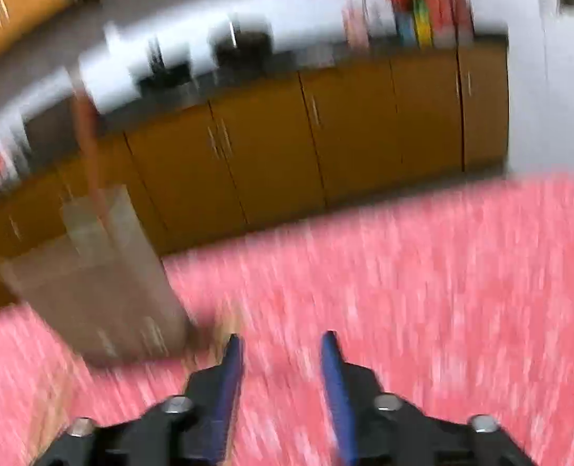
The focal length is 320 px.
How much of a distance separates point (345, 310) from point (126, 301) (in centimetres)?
19.6

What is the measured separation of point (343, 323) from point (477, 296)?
13.4 cm

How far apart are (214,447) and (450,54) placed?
65.70 inches

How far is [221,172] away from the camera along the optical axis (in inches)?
53.44

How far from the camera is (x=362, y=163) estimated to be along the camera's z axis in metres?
1.454

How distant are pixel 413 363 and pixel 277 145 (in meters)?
1.217

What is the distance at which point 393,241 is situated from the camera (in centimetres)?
36.7

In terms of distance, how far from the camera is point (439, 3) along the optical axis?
1236mm

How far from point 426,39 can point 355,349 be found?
179.3 cm

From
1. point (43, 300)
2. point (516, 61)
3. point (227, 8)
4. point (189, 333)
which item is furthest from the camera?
point (227, 8)

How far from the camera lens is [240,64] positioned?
1369 mm

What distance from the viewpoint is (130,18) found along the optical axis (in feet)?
4.437

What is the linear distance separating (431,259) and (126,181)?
1.305 m

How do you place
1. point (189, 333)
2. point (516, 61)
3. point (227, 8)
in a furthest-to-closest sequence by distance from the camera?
point (227, 8) > point (516, 61) > point (189, 333)

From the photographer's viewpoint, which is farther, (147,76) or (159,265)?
(147,76)

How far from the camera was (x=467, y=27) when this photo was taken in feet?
4.404

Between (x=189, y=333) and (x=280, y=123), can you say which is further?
(x=280, y=123)

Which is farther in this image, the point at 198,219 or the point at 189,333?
the point at 198,219

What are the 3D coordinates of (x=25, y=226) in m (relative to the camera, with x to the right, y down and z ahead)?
(-1.314, -0.068, 1.248)

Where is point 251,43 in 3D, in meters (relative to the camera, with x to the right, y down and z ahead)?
(-0.156, -0.861, 1.287)

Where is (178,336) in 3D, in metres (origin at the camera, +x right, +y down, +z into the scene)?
(-0.096, 0.090, 0.265)

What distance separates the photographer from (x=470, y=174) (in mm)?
1587

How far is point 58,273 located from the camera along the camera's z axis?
201mm
